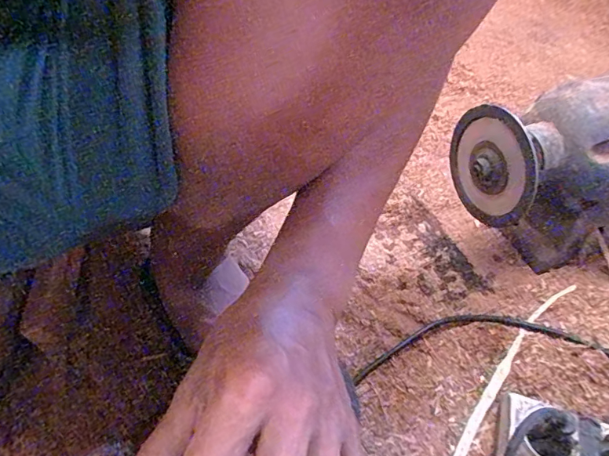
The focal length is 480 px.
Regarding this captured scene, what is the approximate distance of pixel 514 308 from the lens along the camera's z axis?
499 mm

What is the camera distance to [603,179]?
0.467m

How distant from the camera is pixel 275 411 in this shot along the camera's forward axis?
201 millimetres

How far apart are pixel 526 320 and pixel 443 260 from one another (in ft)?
0.375

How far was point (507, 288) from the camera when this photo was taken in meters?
0.528

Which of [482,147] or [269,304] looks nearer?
[269,304]

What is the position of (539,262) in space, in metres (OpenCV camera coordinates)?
(0.284, 0.042, 0.565)

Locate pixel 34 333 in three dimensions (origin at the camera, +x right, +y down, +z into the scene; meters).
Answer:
(-0.219, 0.086, 0.401)

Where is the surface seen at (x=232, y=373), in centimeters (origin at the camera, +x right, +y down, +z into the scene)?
(-3.0, 6.2, 20.4)

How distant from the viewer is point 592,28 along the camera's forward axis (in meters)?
1.243

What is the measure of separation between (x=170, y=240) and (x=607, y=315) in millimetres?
457

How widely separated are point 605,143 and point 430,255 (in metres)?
0.215

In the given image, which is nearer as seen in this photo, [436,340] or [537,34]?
[436,340]

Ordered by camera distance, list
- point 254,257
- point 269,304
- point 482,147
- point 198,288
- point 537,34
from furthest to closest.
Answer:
point 537,34 > point 254,257 > point 482,147 > point 198,288 > point 269,304

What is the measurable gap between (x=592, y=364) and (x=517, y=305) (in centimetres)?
8.8

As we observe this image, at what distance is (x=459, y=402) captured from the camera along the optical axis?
42.7 cm

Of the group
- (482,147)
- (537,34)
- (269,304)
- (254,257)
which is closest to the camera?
(269,304)

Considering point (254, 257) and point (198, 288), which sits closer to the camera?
point (198, 288)

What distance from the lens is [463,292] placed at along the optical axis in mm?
521

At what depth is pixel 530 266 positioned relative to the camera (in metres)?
0.562

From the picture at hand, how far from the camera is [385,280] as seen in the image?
0.529 m

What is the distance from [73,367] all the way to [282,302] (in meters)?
0.235

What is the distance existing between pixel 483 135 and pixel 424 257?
0.529ft
